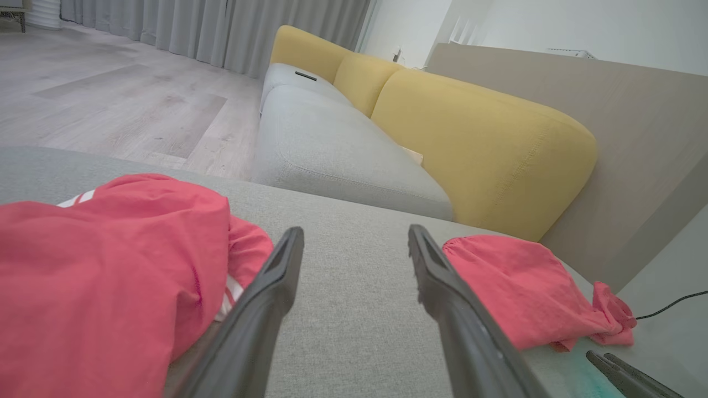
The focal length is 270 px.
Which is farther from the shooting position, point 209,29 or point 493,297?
point 209,29

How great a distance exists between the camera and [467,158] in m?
0.87

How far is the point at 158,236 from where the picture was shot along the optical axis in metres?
0.17

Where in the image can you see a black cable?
[670, 304]

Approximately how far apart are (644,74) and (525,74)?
424 millimetres

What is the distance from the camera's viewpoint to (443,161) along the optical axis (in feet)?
3.18

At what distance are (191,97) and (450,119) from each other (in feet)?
5.72

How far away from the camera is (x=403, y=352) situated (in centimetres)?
23.4

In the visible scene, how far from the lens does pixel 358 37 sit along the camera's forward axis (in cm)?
325.7

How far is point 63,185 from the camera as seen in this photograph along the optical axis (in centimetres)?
26.4

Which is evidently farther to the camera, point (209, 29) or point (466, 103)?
point (209, 29)

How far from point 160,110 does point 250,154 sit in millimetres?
592

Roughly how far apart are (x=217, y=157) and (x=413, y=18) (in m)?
1.85

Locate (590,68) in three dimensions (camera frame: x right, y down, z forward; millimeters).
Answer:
(792, -480, 863)

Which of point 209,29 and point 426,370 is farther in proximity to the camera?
point 209,29

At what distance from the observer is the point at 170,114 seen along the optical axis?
143.2cm

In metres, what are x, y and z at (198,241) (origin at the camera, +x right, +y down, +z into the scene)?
(-0.107, 0.021, 0.184)

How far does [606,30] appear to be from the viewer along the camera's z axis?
3.501ft
